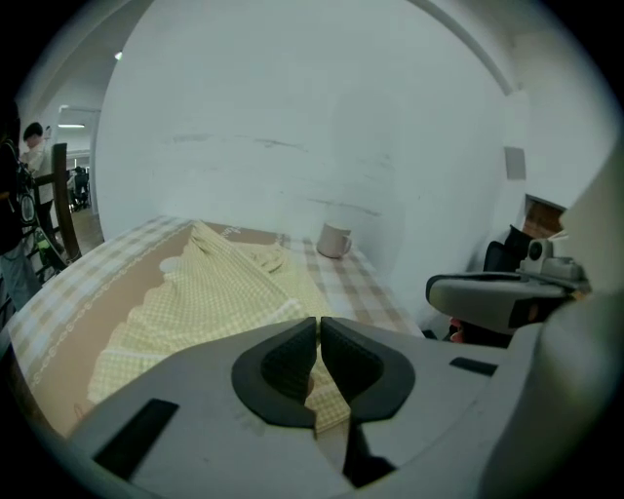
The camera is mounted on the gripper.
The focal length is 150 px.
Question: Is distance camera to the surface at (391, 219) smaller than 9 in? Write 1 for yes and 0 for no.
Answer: 0

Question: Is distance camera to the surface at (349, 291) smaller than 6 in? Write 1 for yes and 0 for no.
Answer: 0

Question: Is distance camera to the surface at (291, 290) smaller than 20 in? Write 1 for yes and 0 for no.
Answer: 1

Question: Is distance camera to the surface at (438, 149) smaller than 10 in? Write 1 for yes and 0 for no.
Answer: 0

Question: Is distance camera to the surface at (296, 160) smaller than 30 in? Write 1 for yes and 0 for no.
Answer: 1

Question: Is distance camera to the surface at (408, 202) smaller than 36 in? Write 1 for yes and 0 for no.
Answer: 1

